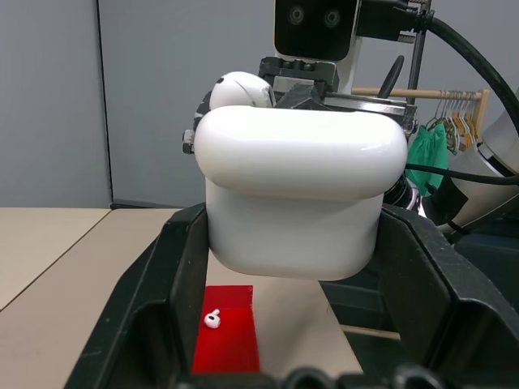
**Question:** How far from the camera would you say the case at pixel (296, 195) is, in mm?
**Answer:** Roughly 78 millimeters from the viewpoint.

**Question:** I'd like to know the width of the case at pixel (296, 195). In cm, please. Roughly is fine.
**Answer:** Best guess: 5 centimeters.

